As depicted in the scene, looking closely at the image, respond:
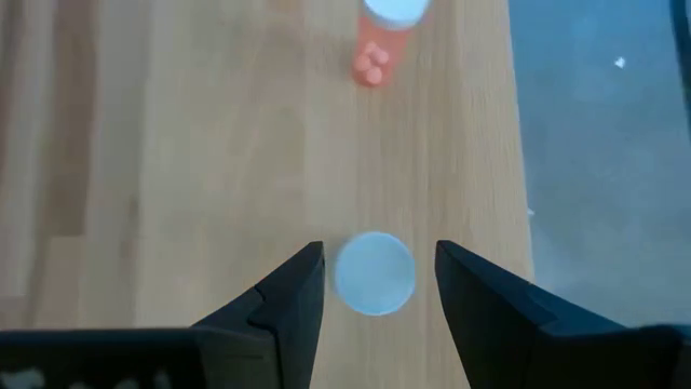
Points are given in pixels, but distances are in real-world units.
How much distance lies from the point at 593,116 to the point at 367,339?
4.194ft

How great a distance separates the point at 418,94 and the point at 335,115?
1.78 inches

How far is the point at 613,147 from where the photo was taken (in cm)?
112.1

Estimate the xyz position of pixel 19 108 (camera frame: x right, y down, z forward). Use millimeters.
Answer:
(-294, -76, 306)

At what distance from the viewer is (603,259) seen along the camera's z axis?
1.078 m

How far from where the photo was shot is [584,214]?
1.093 m

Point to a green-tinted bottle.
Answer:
(375, 273)

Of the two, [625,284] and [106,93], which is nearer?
[106,93]

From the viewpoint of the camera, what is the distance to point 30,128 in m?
0.304

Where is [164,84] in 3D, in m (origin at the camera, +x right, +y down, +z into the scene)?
(-0.094, -0.055, 0.174)

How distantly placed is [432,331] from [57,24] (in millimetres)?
411

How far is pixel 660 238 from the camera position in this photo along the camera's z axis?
1099mm

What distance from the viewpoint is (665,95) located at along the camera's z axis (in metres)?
1.154

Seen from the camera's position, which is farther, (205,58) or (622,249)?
(622,249)

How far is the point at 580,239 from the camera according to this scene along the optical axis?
108.3 centimetres

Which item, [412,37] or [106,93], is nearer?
[412,37]

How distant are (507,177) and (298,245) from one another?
0.113 meters

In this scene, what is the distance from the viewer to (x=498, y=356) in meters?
0.070
